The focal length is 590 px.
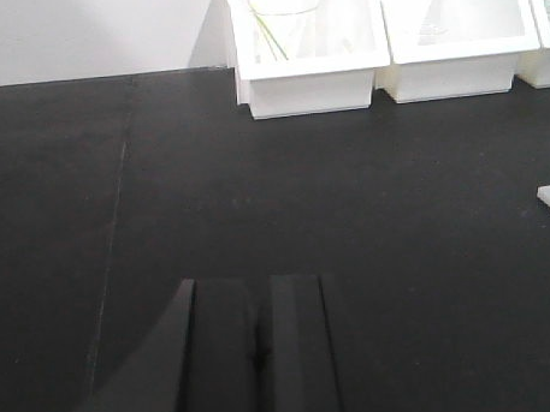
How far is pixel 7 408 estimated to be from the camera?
32.0 centimetres

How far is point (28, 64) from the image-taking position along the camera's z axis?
0.77 m

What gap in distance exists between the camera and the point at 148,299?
39.1cm

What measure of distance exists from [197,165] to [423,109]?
25.2 cm

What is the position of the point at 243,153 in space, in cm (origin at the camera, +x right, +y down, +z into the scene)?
(-3.0, -5.1, 57.0)

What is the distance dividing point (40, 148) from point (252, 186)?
0.798 feet

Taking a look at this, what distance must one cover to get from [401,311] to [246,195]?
0.18m

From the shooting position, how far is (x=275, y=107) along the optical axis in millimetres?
630

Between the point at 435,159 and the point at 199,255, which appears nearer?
the point at 199,255

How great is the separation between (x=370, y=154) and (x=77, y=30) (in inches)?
17.43

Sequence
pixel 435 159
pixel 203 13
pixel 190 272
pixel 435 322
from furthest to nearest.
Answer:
pixel 203 13
pixel 435 159
pixel 190 272
pixel 435 322

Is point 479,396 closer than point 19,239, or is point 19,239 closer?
point 479,396

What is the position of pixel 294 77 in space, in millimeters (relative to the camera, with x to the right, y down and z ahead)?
(20, -131, 597)

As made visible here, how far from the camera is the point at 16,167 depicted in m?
0.57

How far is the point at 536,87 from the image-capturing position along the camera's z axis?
67.2 centimetres

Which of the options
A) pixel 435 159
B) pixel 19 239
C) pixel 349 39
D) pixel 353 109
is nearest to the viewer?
pixel 19 239

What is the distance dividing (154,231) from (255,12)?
16.38 inches

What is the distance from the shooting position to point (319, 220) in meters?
0.46

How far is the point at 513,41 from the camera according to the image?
2.029ft

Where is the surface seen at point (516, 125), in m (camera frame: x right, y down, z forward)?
(0.237, -0.080, 0.591)

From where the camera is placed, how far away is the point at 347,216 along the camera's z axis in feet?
1.52

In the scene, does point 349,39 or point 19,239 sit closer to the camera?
point 19,239

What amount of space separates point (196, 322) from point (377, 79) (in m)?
0.61
